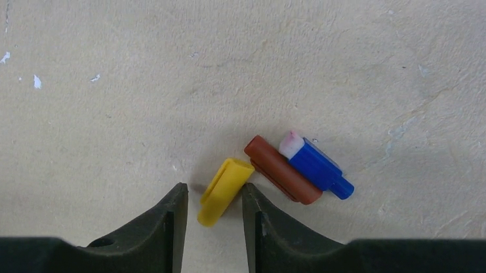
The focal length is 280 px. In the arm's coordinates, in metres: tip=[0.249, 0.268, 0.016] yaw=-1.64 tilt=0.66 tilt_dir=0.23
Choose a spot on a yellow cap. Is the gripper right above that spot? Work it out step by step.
Yellow cap: at (234, 172)
Where the gripper would land: (214, 189)
Error right in the image ≈ 0.010 m
Error up in the image ≈ 0.011 m
Image right, in the arm's axes = (cos(yaw), sin(yaw)) = (cos(-1.64), sin(-1.64)) = (-0.069, -0.998)
Image up, in the arm's axes = (-sin(yaw), cos(yaw)) = (0.998, -0.069)
Move = error right · image right + error up · image up = 0.010 · (-0.069, -0.998) + 0.011 · (0.998, -0.069) = (0.010, -0.011) m
New position = tip + move = (0.249, 0.268) + (0.010, -0.011) = (0.259, 0.257) m
Distance to move = √(0.010² + (-0.011)²) = 0.015 m
Lined up (within 0.02 m)? 0.015 < 0.02, so yes
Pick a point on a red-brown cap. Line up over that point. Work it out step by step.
Red-brown cap: at (269, 162)
Where the gripper would land: (214, 189)
Error right in the image ≈ 0.027 m
Error up in the image ≈ 0.018 m
Image right, in the arm's axes = (cos(yaw), sin(yaw)) = (cos(-1.64), sin(-1.64)) = (-0.069, -0.998)
Image up, in the arm's axes = (-sin(yaw), cos(yaw)) = (0.998, -0.069)
Move = error right · image right + error up · image up = 0.027 · (-0.069, -0.998) + 0.018 · (0.998, -0.069) = (0.016, -0.028) m
New position = tip + move = (0.249, 0.268) + (0.016, -0.028) = (0.265, 0.240) m
Distance to move = √(0.016² + (-0.028)²) = 0.032 m
Lined up to begin with (within 0.02 m)? 0.032 ≥ 0.02, so no
